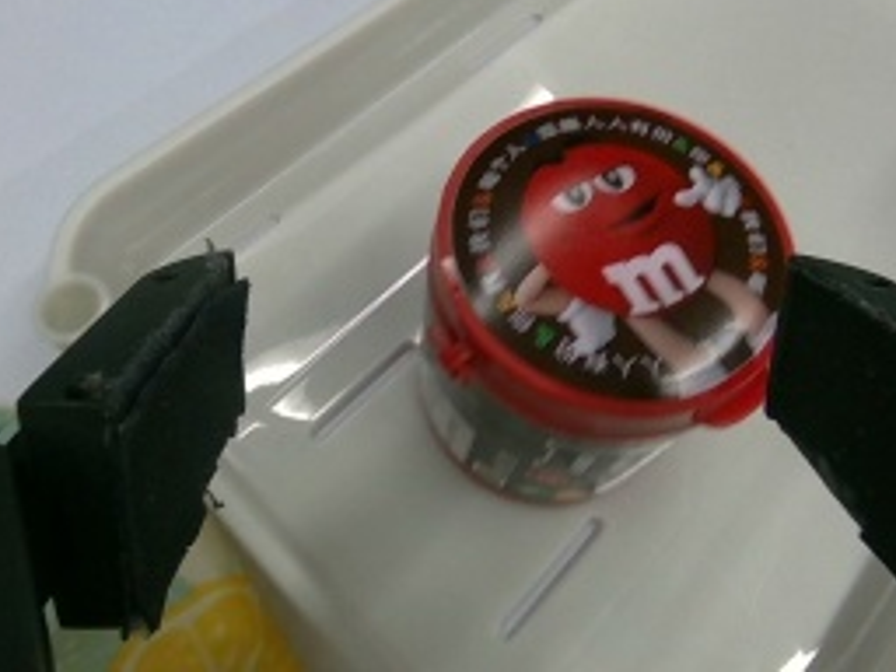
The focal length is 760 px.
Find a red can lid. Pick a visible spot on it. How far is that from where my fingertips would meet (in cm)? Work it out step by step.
Where the fingertips would meet: at (506, 302), depth ≈ 11.4 cm
Red can lid: at (614, 239), depth ≈ 13.1 cm
Forward = object depth - fingertip depth = 13.1 - 11.4 = 1.7 cm
Right of the fingertips ≈ 2.0 cm
Down from the fingertips ≈ -1.0 cm
Distance = √(forward² + right² + down²) = √(1.7² + 2.0² + (-1.0)²) = 2.8 cm
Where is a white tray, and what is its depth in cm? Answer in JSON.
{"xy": [887, 5], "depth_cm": 27.3}
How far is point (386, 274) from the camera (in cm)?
21.3
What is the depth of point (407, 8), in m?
0.219
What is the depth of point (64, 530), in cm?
6.6
